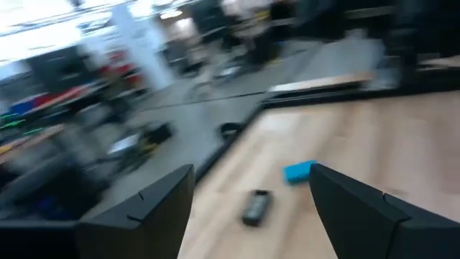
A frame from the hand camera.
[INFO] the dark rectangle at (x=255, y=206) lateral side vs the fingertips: right
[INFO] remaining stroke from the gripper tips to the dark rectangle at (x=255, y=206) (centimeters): 21
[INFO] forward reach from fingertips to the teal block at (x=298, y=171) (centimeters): 26
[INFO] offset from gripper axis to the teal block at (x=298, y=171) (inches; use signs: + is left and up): (-4, -6)
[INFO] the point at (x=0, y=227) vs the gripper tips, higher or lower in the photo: lower
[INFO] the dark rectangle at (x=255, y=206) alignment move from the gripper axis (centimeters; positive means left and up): (-3, -18)
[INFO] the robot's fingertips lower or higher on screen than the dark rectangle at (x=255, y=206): higher
